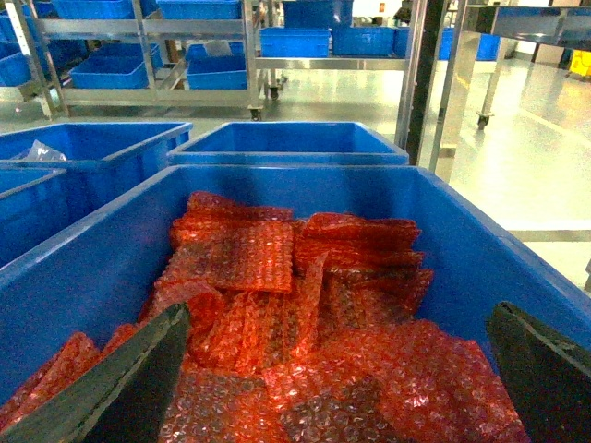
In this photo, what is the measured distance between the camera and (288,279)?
365mm

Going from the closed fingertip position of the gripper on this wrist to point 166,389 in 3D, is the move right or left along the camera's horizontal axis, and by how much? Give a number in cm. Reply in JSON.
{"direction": "left", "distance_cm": 4.1}

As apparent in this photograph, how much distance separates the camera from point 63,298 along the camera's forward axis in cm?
26.3

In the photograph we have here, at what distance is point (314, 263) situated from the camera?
1.265 feet

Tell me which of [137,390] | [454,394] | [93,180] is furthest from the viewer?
[93,180]

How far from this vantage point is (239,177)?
50.6cm

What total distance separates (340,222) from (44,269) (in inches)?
11.21

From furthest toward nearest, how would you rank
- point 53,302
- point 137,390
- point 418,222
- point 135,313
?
point 418,222 > point 135,313 > point 53,302 > point 137,390

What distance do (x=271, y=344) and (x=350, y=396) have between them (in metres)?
0.085

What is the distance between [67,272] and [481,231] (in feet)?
1.043

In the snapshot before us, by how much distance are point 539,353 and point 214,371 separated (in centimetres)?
21.8

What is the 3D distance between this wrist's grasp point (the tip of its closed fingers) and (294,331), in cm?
21.0

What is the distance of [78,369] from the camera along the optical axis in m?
0.238

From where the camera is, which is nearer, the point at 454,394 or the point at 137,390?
the point at 137,390

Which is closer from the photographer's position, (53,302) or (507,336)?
(507,336)

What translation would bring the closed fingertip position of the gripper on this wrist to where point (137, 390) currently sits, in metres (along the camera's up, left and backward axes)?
(-0.009, 0.041, 0.028)

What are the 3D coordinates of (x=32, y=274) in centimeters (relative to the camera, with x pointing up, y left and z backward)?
(-2.9, 17.2, -23.8)

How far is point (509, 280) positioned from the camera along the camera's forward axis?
25.1cm

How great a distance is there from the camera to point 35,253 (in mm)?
252

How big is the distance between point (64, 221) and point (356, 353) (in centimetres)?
44.7

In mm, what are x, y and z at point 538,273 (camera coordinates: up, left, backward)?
(-27, -145, -223)

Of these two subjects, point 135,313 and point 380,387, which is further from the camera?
point 135,313

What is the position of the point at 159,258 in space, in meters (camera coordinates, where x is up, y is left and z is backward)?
(-0.033, 0.160, -0.420)

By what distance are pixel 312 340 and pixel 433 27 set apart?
642 millimetres

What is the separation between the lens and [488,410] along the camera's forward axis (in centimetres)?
20.7

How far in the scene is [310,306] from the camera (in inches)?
12.70

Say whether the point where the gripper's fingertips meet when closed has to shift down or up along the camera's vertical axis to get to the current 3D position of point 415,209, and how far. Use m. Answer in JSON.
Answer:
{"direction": "up", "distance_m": 0.048}
